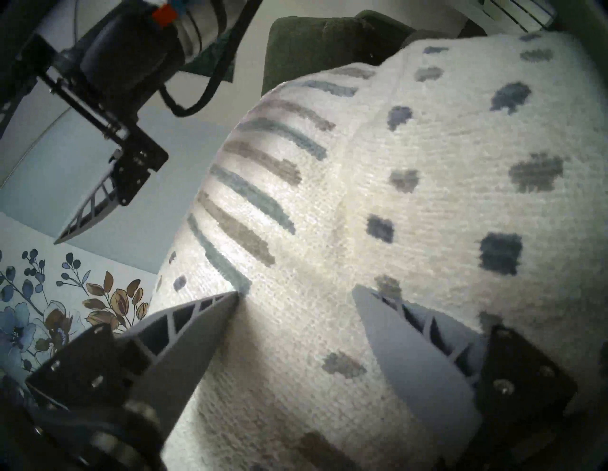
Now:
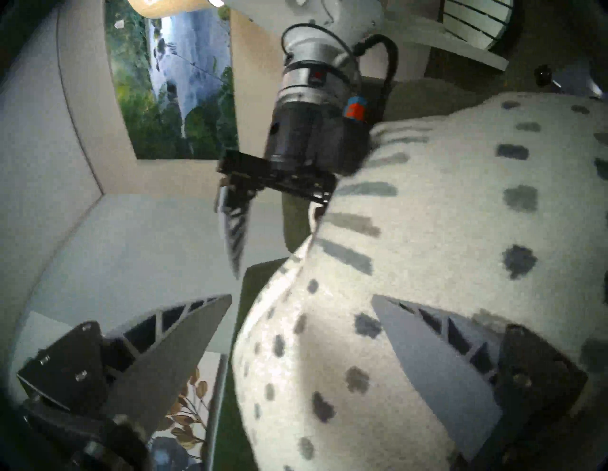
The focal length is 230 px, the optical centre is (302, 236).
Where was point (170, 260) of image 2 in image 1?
hidden
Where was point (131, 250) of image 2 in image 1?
[98, 156]
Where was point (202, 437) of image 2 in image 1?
hidden
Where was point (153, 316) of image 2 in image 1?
on the gripper
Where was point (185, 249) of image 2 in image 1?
hidden
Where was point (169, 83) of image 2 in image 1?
out of view
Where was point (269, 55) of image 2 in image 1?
out of view
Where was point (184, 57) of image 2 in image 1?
out of view
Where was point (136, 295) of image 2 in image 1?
hidden
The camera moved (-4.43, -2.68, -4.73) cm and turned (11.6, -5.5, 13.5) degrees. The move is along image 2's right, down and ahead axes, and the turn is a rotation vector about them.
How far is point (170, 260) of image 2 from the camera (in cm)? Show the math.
In image 1: hidden, so can't triangulate
Estimated depth: about 135.9 cm
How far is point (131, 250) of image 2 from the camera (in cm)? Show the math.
In image 1: (98, 156)
Lens distortion: too large to triangulate
Estimated depth: about 138.4 cm
